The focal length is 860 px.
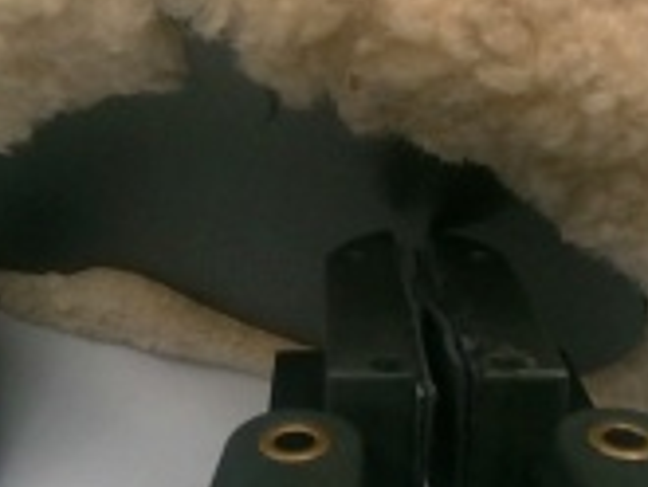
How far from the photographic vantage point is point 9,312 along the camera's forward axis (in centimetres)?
19.3

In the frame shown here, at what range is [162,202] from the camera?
0.463ft

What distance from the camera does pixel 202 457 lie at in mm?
171

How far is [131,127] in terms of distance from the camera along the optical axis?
124 millimetres

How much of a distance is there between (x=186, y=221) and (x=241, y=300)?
0.03 metres

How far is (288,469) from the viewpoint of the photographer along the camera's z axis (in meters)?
0.07

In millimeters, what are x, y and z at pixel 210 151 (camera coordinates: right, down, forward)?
(-15, -12, 113)

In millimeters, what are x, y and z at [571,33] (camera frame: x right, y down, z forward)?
(21, -18, 73)

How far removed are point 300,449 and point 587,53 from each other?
1.65 inches

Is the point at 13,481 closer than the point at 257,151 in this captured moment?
No

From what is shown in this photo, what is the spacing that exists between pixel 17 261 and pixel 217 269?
0.163 feet

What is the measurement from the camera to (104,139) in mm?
128

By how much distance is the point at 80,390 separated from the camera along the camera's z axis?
0.598 feet

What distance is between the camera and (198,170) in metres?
0.12

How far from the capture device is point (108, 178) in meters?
0.14

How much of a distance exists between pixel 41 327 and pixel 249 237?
0.08m

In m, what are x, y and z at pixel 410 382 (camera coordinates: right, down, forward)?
(0.008, 0.013, 0.078)

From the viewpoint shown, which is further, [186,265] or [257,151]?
[186,265]

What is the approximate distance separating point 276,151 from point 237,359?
0.09 meters
